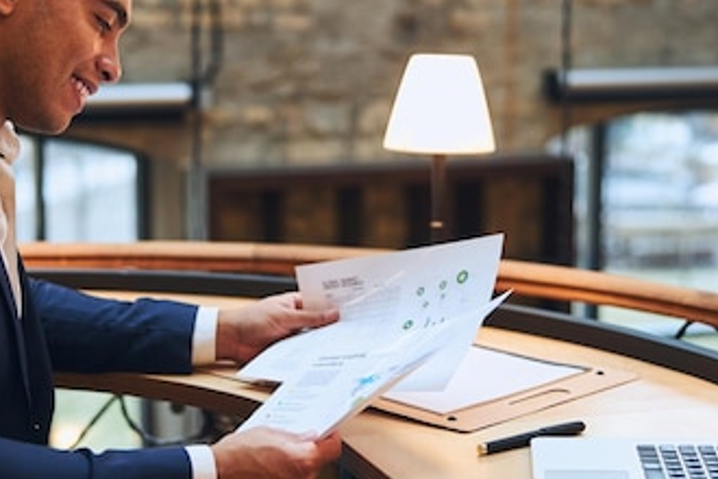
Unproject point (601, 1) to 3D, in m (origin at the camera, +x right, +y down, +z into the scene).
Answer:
(1.25, -1.23, 7.86)

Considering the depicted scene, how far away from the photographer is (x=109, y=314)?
91.2 inches

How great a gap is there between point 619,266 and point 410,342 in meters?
7.35

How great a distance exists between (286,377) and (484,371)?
32cm

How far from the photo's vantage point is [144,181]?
7717mm

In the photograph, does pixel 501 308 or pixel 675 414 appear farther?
pixel 501 308

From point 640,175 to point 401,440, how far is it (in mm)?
7346

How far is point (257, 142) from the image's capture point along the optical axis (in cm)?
745

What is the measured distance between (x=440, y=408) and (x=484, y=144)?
204 centimetres

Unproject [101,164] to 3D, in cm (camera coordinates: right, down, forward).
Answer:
(-132, -38, 766)

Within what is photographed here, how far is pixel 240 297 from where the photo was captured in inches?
114

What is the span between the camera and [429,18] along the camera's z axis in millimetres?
7625

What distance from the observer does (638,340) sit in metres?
2.41

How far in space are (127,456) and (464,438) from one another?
49 centimetres

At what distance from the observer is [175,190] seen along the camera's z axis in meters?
7.49

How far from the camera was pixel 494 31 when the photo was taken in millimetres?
7711

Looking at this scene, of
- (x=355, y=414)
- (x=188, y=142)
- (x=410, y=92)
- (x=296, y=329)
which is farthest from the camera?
(x=188, y=142)

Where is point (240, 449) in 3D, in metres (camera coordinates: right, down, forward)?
(-0.14, 0.24, 1.72)

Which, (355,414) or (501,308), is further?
(501,308)

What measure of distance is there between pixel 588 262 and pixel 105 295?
635 cm

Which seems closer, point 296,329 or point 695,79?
point 296,329

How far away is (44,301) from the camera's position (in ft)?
7.58

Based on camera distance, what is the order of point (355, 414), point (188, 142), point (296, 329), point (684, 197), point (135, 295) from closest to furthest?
point (355, 414) → point (296, 329) → point (135, 295) → point (188, 142) → point (684, 197)
